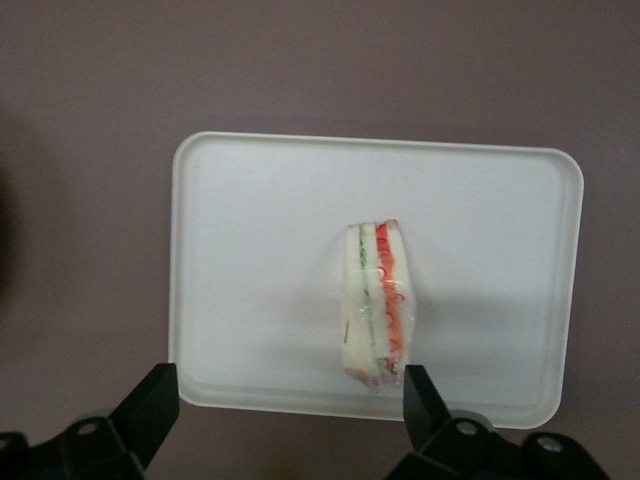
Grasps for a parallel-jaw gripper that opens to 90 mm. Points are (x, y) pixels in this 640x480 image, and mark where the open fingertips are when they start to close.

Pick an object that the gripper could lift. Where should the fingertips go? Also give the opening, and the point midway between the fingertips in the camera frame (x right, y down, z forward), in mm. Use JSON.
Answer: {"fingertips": [[332, 302], [423, 301]], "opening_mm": 80, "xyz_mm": [49, 50, 341]}

